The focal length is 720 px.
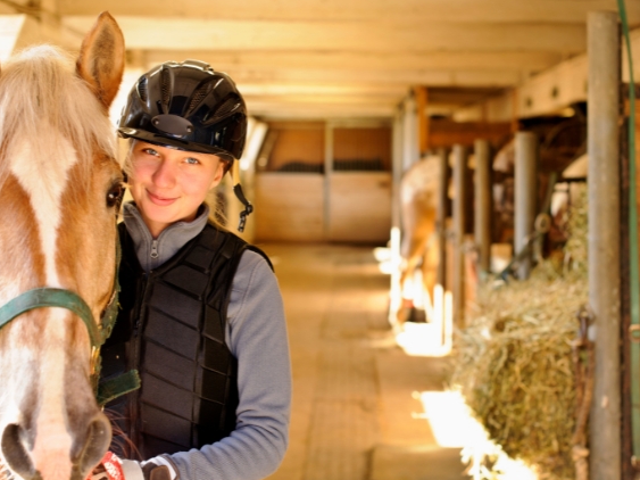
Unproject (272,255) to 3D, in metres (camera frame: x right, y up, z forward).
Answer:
(-0.88, -0.28, 13.45)

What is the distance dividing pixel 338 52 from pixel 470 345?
3468mm

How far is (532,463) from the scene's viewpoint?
243 centimetres

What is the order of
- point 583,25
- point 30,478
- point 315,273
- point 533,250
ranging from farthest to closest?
point 315,273 > point 583,25 > point 533,250 > point 30,478

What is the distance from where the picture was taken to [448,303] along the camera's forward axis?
19.5 ft

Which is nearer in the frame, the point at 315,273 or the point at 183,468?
the point at 183,468

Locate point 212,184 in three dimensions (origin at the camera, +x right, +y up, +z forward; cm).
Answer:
(-20, 10, 135)

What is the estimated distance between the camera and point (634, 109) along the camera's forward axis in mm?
2142

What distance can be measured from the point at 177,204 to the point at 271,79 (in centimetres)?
652

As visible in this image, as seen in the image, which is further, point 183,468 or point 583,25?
point 583,25

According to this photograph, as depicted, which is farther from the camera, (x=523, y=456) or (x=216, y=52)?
(x=216, y=52)

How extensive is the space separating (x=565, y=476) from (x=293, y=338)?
171 inches

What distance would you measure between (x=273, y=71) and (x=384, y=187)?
29.0ft

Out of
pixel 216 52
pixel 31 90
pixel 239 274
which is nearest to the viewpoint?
pixel 31 90

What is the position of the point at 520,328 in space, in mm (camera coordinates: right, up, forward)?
(725, -319, 2619)

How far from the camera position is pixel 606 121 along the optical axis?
2.13 m

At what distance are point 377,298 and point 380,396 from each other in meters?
3.93

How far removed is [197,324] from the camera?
3.96 ft

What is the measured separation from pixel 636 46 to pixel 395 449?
2.71m

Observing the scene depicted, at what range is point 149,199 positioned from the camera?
1267mm

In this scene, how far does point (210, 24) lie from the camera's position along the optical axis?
4552 mm

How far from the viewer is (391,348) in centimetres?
613

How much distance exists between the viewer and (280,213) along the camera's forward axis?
1631 centimetres
